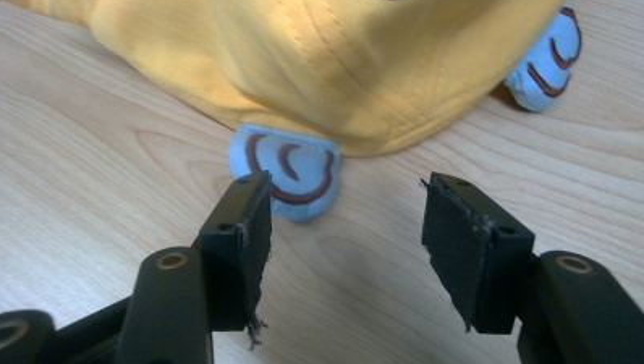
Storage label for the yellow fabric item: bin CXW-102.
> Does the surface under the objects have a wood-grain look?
Yes, the surface shows a light wood-grain pattern.
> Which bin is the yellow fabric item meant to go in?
Bin CXW-102
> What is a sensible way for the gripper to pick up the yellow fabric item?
Pinch a fold or edge of the fabric gently and lift slowly.
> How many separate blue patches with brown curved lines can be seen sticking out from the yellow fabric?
Two
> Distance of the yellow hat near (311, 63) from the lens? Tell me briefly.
The depth at the yellow hat near (311, 63) is 0.107 m.
